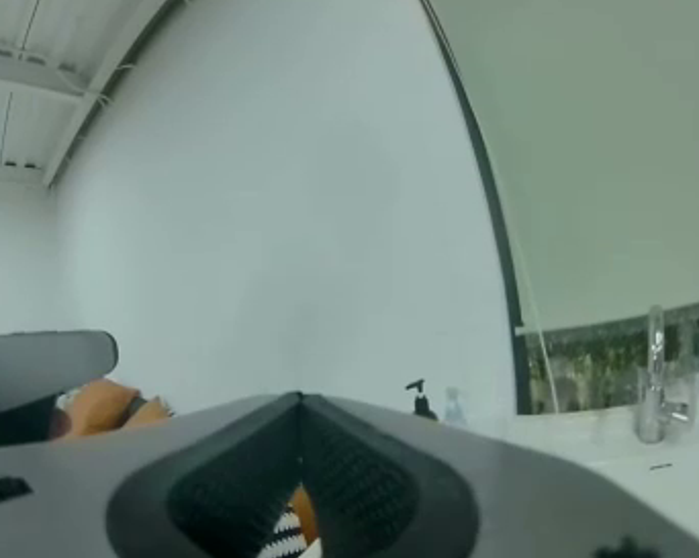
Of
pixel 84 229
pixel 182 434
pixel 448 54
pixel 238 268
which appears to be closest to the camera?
pixel 182 434

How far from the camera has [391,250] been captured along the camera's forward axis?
2.293 feet

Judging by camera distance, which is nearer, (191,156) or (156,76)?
(191,156)

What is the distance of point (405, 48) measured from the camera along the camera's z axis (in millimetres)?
627

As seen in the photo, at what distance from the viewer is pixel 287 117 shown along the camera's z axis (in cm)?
81.1

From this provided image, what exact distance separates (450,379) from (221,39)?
1401mm

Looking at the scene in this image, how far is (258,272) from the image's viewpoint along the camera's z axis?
0.91 meters

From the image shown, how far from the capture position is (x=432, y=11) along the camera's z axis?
726 mm

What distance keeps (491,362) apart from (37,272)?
12.558 ft

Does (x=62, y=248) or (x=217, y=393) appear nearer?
(x=217, y=393)

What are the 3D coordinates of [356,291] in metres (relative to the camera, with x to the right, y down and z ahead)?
(0.018, 0.030, 0.750)

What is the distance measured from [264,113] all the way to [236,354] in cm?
80.3

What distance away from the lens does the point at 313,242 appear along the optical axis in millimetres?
799

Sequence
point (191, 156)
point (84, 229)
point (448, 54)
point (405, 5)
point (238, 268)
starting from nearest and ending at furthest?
point (405, 5) < point (448, 54) < point (238, 268) < point (191, 156) < point (84, 229)

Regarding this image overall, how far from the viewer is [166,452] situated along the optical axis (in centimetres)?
6.5

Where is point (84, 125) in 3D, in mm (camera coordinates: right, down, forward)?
(-2229, -1260, 1833)

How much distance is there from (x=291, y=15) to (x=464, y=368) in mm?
1135

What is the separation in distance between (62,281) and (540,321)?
371.7cm

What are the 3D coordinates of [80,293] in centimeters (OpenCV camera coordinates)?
(-214.8, 17.7, 194.8)

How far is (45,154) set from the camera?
207.5cm

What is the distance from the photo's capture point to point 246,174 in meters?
0.91

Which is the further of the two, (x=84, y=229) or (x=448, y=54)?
(x=84, y=229)

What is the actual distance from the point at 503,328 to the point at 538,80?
0.61 meters
